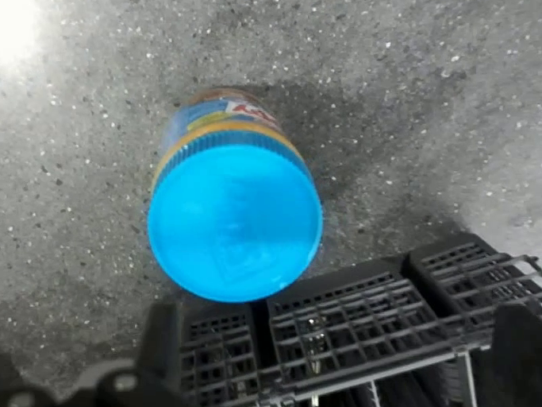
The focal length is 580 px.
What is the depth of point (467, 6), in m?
0.326
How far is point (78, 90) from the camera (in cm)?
33.4
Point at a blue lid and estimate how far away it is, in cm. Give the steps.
Location: (235, 209)
Edge pixels: (148, 216), (321, 216)
Apparent size = 321 − 148 = 173 px
True size ≈ 6.8 cm
Depth = focal length × true size ÷ apparent size = 580 × 6.8 ÷ 173 = 22.8 cm
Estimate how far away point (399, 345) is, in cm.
29.8
